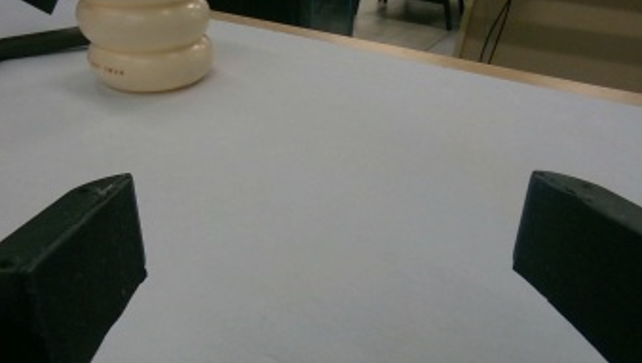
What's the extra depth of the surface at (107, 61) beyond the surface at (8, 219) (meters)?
0.116 m
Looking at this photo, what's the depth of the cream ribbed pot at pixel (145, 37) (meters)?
0.302 m
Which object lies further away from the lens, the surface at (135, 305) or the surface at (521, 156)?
the surface at (521, 156)
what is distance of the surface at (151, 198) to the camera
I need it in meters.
0.220 m
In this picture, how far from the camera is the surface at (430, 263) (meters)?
0.191 m
